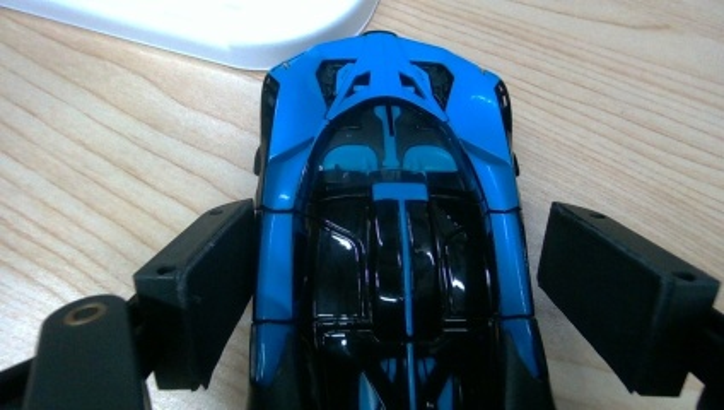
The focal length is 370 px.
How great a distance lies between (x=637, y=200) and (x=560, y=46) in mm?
63

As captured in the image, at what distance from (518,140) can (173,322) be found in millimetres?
112

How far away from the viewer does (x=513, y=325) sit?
0.072m

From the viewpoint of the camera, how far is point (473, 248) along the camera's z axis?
0.075 m

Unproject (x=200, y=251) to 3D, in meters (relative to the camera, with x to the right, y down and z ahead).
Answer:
(-0.028, 0.008, 0.066)

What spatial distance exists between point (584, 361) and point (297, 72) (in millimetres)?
107

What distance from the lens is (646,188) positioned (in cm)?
11.9

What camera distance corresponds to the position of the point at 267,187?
79 millimetres

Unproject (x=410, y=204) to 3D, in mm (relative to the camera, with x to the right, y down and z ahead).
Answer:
(10, 0, 75)

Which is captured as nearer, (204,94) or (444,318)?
(444,318)

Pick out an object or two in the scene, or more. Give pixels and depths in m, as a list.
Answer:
- blue toy car [393,257]: 0.071 m

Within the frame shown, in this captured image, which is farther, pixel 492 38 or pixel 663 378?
pixel 492 38

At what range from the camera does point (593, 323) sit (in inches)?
2.87

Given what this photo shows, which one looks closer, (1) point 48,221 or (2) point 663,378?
(2) point 663,378

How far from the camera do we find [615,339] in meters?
0.067

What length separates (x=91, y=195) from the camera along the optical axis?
110 millimetres

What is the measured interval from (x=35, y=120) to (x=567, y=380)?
177 mm

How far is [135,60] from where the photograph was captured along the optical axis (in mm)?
127
